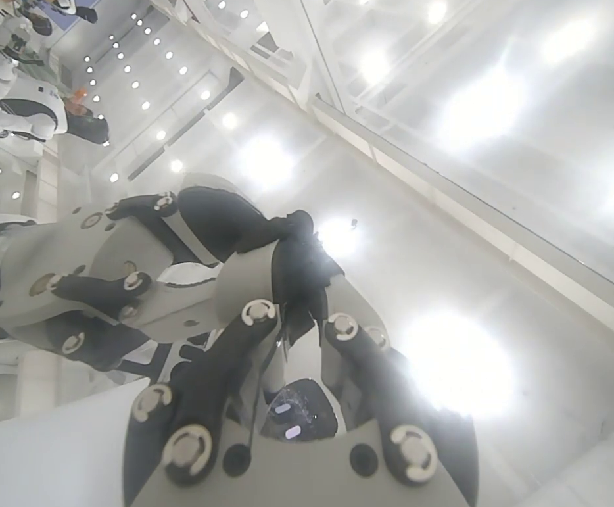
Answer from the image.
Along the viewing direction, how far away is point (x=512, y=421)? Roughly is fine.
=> roughly 4.1 m
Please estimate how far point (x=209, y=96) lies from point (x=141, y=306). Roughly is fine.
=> roughly 7.0 m
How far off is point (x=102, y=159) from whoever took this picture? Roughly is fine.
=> roughly 6.2 m
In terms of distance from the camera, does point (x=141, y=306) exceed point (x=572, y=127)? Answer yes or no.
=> no
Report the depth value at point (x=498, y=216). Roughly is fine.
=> roughly 4.1 m
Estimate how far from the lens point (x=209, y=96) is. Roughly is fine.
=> roughly 6.0 m
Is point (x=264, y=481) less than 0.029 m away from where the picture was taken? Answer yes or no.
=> no
